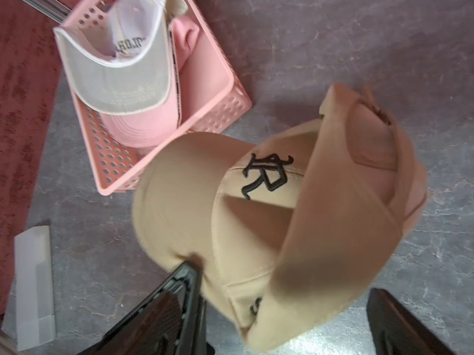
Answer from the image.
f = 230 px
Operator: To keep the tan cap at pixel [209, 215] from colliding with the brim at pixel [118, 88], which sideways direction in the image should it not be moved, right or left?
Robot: Left.
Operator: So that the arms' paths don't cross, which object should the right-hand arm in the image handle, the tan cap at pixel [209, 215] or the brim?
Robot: The tan cap.
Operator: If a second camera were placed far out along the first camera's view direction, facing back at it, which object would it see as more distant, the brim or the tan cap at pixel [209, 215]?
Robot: The tan cap.
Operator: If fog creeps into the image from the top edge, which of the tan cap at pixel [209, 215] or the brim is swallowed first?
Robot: The brim.
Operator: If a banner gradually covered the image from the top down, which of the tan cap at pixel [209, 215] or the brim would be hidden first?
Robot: The brim.
